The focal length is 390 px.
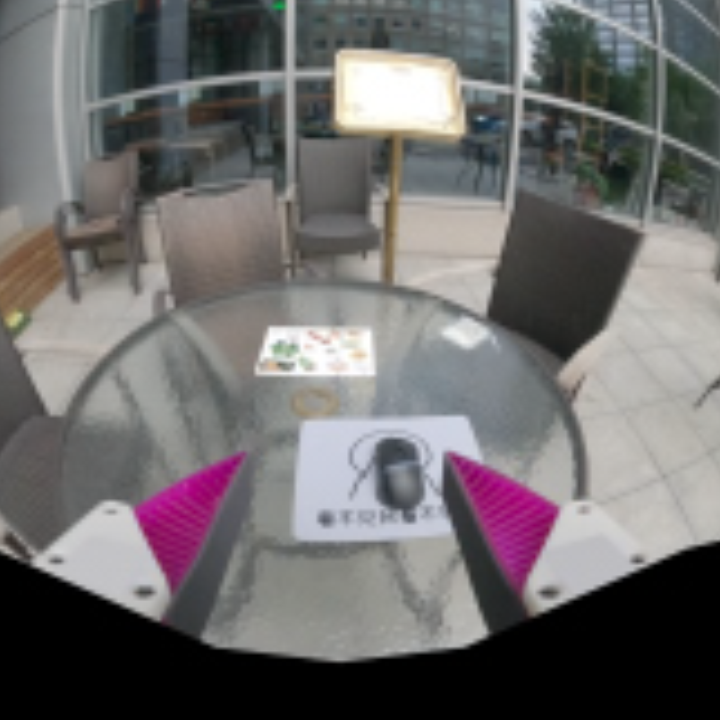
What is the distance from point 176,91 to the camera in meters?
2.27

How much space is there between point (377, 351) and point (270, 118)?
257.2cm

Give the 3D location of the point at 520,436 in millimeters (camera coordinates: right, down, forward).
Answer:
(259, 128, 588)

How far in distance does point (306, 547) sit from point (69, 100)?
11.271 feet

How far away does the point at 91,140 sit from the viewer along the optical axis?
2.28 m

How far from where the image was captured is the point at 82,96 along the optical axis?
1969 mm

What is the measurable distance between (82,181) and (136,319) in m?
1.38

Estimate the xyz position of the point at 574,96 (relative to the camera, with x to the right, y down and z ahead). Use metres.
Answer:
(1.851, -2.098, 2.316)

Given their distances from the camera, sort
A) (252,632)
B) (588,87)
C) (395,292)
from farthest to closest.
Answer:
(588,87) > (395,292) > (252,632)

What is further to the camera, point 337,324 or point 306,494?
point 337,324

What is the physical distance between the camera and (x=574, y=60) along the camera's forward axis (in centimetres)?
210.9

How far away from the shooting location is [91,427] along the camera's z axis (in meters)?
0.55

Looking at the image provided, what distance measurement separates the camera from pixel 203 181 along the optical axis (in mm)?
2748

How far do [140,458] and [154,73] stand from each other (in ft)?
10.20

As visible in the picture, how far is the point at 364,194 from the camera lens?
8.237 ft

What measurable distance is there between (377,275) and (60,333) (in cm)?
227.2

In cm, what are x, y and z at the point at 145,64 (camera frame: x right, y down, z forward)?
(-169.1, -226.1, 204.6)

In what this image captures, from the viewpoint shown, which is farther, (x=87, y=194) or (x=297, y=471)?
(x=87, y=194)

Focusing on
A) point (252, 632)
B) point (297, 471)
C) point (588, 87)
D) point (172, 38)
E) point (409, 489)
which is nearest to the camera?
point (252, 632)

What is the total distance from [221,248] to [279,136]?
168.2 cm

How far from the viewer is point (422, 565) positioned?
0.42 meters

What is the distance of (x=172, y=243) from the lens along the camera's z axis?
1337mm
